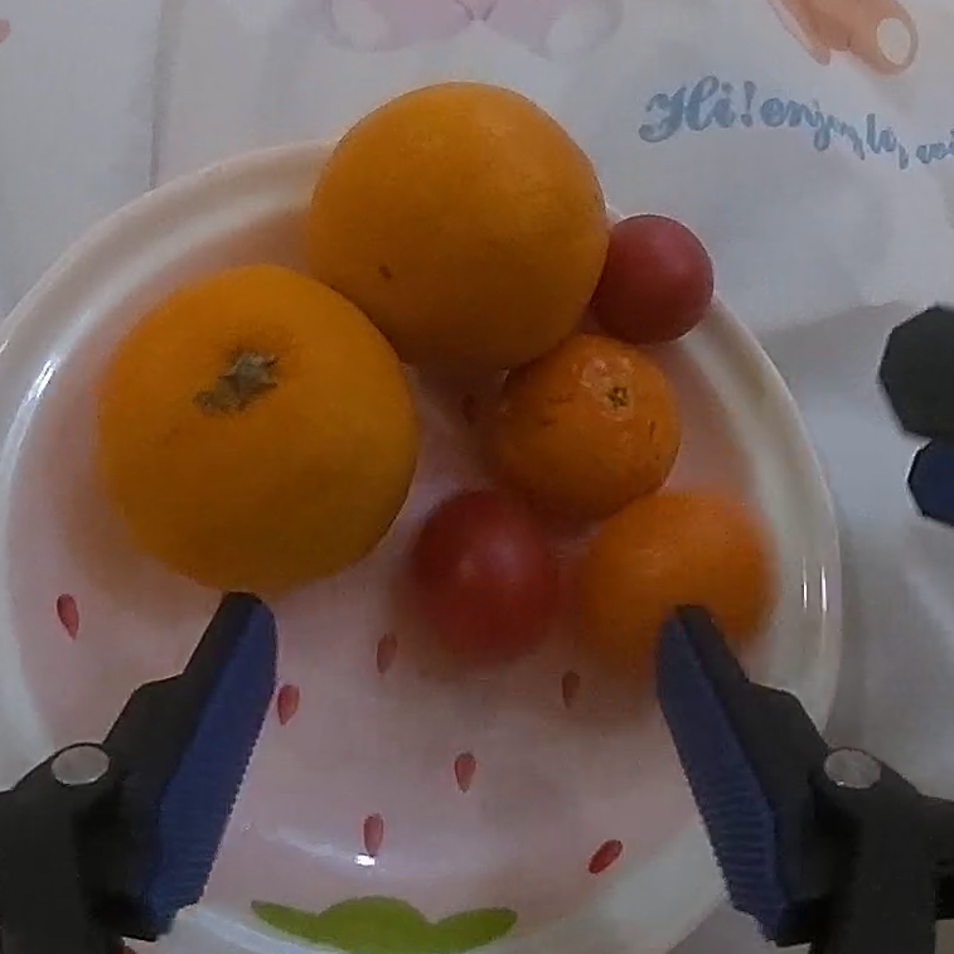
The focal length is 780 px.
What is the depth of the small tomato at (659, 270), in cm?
18.3
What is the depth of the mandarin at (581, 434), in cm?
17.5
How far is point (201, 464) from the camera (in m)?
0.123
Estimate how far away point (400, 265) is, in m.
0.146
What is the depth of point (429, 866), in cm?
14.4
